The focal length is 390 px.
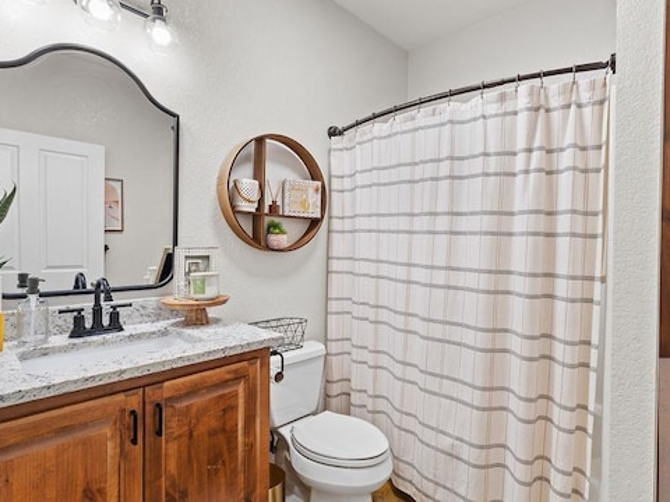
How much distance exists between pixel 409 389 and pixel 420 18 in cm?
217

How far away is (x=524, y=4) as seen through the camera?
2103 mm

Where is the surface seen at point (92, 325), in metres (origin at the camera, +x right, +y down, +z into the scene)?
(-0.87, 0.27, 1.50)

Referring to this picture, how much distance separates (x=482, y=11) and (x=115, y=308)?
2.44m

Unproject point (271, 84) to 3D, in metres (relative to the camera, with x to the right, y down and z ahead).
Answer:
(-0.32, -0.87, 2.06)

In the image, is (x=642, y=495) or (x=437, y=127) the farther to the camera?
(x=437, y=127)

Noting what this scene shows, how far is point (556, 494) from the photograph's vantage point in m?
1.37

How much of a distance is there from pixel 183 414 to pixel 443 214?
129 centimetres

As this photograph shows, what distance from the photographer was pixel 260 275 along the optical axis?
2.06 metres

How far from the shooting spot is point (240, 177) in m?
1.97

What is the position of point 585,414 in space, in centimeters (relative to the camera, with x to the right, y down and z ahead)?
(93, 60, 135)

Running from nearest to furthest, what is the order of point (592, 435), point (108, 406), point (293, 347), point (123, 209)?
point (108, 406) → point (592, 435) → point (123, 209) → point (293, 347)

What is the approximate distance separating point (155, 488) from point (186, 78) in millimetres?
1588

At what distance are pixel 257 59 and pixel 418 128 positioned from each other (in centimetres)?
89

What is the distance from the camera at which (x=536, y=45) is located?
6.77 feet

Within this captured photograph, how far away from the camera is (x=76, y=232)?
158cm

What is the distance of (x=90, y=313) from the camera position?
5.16 feet

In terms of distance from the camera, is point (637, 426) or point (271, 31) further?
point (271, 31)

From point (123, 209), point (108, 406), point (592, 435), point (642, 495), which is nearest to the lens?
point (642, 495)

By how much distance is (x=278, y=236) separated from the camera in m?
2.04

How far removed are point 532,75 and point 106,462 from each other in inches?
76.1

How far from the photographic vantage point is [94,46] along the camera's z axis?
5.15 ft

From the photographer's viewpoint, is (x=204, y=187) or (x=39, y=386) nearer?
(x=39, y=386)
